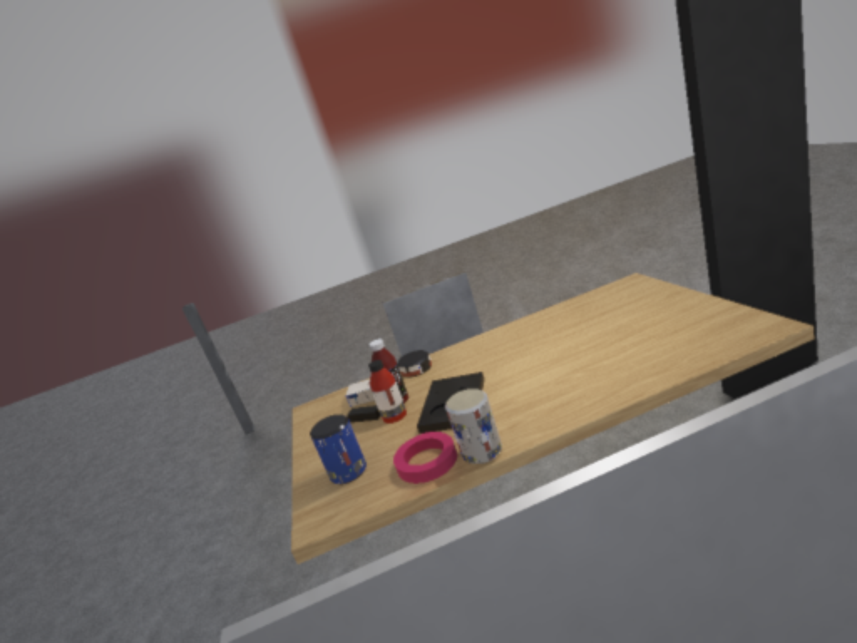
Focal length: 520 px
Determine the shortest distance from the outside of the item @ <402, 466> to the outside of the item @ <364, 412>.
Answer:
7 inches
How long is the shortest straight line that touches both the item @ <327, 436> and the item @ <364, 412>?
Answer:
5 inches
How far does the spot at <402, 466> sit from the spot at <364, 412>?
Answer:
10 inches
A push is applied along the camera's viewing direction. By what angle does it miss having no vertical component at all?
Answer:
20°
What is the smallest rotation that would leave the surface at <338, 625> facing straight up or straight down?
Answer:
90°
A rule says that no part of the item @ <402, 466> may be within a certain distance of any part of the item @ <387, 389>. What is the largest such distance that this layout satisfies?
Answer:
5 inches
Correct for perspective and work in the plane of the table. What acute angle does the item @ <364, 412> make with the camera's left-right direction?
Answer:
17°
